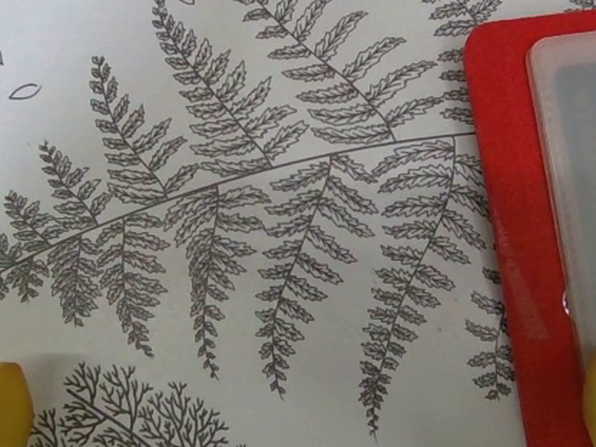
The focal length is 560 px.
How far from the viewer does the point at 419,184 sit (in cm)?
10.8

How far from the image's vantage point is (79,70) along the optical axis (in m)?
0.115

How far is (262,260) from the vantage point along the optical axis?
4.25 inches

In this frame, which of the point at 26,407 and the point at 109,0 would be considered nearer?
the point at 26,407

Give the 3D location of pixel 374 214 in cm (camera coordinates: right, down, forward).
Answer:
(1.5, -0.2, 10.8)

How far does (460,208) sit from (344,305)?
29mm

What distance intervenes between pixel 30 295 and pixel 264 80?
6.3 cm

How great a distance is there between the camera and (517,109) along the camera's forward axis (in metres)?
0.105

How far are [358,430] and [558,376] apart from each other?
0.036m

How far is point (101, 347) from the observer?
0.352 ft

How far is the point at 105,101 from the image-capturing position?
0.114 meters

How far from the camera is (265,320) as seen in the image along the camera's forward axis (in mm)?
106

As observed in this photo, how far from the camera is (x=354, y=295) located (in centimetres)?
10.6

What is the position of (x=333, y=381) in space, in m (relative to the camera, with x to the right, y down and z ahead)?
(0.006, 0.029, 0.104)

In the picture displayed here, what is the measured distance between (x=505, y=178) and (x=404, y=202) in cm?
1.9

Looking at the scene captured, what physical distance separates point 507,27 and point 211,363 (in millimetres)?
86

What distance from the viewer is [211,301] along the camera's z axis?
10.7 cm

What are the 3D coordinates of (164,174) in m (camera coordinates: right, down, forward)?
(-0.027, -0.010, 0.111)

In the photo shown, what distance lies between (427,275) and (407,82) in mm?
39
